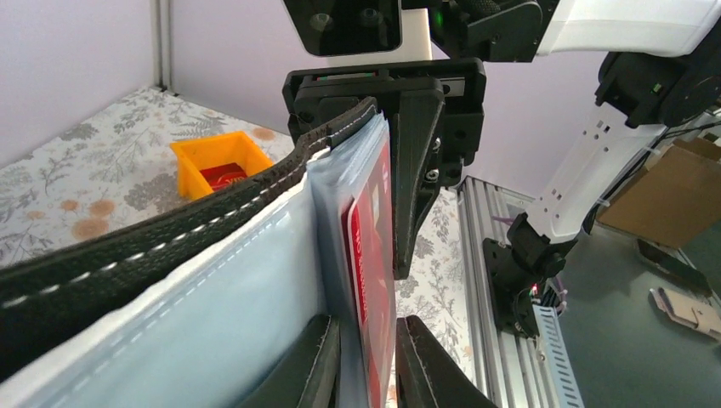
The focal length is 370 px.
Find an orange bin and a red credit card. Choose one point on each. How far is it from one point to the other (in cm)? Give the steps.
Orange bin: at (203, 153), depth ≈ 57.1 cm
Red credit card: at (224, 174), depth ≈ 60.0 cm
Gap across the image ≈ 3.7 cm
Depth gap = 60.0 - 57.1 = 2.9 cm
Total distance = √(gap across the image² + depth gap²) = √(3.7² + 2.9²) = 4.7 cm
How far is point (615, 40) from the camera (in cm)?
29.0
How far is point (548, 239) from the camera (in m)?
0.513
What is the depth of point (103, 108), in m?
0.669
